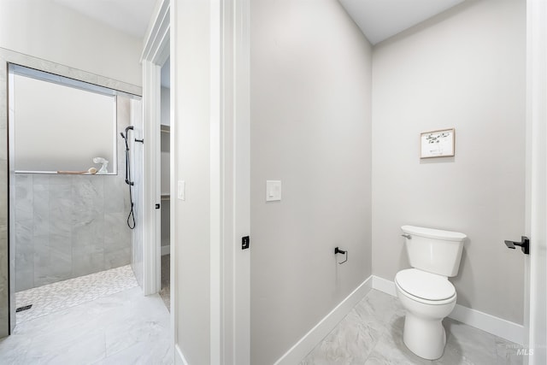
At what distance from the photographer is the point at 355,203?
6.04 feet

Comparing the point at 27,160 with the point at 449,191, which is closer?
the point at 449,191

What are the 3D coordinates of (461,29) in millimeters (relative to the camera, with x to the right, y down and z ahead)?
(1533, -1250, 1606)

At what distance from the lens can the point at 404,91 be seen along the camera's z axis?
6.22 ft

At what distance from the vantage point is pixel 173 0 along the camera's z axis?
50.5 inches

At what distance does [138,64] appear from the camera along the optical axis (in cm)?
208

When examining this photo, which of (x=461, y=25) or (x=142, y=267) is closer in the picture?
(x=461, y=25)

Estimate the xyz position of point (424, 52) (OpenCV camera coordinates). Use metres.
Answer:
(1.37, -1.18, 1.79)

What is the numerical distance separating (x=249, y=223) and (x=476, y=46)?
2213 millimetres

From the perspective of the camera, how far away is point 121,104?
2668mm

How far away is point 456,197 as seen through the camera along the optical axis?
5.39 feet

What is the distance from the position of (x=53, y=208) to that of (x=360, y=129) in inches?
136

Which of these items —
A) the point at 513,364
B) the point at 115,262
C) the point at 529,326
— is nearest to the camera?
the point at 529,326

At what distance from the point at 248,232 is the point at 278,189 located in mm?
304

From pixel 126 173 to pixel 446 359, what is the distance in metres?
3.62

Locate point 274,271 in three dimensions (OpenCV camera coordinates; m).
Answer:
(0.01, 0.49, 1.08)

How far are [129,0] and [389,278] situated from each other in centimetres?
351

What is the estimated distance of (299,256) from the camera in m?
1.24

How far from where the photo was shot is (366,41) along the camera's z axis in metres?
1.98

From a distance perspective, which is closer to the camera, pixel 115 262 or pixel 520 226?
pixel 520 226

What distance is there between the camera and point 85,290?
2.09 m

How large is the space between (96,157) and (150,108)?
129cm

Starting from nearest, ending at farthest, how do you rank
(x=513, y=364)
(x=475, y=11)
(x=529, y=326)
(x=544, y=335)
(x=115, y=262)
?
1. (x=544, y=335)
2. (x=529, y=326)
3. (x=513, y=364)
4. (x=475, y=11)
5. (x=115, y=262)
